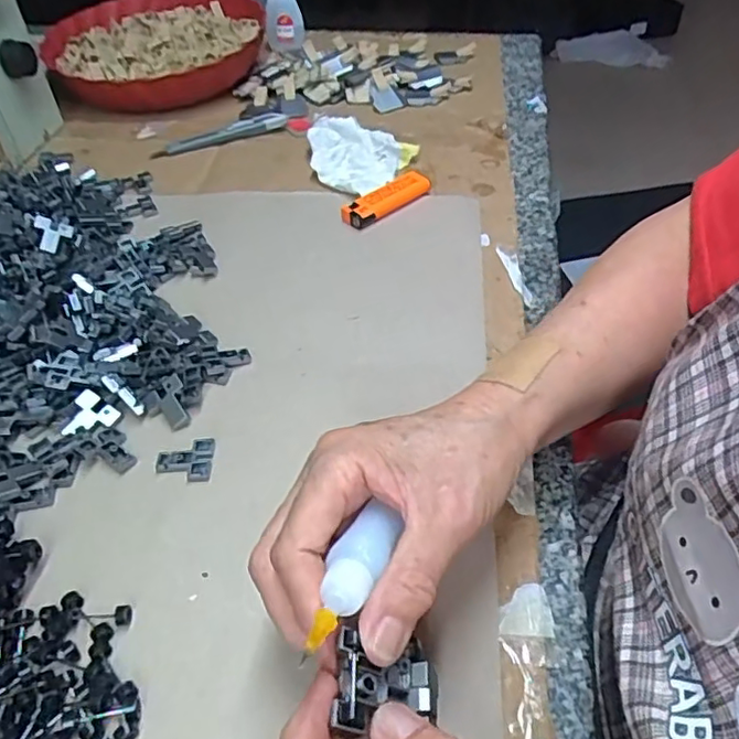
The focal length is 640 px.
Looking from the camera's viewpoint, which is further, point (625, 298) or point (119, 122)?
point (119, 122)

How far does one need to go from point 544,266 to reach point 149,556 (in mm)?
339

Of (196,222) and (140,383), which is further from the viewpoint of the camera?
(196,222)

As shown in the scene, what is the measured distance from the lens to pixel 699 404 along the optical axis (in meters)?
0.232

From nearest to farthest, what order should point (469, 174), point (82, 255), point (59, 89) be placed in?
1. point (82, 255)
2. point (469, 174)
3. point (59, 89)

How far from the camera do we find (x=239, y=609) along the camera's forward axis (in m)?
0.300

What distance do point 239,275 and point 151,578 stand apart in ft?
0.786

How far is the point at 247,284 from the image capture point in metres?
0.474

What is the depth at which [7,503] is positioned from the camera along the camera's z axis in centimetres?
34.1

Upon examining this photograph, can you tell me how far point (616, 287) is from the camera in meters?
0.338

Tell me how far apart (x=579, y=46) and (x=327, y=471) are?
249.4 centimetres

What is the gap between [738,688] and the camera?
192mm

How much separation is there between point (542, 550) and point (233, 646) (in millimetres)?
156

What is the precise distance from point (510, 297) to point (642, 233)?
104 mm

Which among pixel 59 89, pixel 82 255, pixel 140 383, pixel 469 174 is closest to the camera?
pixel 140 383

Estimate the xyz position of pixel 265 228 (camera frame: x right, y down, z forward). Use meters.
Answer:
(-0.082, -0.112, 0.512)

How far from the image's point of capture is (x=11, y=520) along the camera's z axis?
0.338 meters

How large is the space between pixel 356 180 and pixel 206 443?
0.899ft

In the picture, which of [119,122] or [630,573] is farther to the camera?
[119,122]

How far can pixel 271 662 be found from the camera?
0.282m

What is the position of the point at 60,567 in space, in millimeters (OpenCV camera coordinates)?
(-151, 97, 318)

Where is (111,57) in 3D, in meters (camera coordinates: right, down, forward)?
(-0.280, -0.340, 0.708)

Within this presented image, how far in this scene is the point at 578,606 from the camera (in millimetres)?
305
